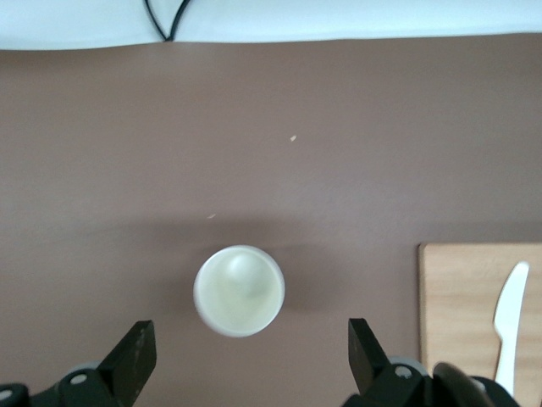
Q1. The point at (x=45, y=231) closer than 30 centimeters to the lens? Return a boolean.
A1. False

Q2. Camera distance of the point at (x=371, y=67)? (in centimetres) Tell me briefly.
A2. The depth of the point at (x=371, y=67) is 37.1 centimeters.

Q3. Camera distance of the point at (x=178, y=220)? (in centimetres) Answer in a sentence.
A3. The distance between the lens and the point at (x=178, y=220) is 37.2 centimeters.

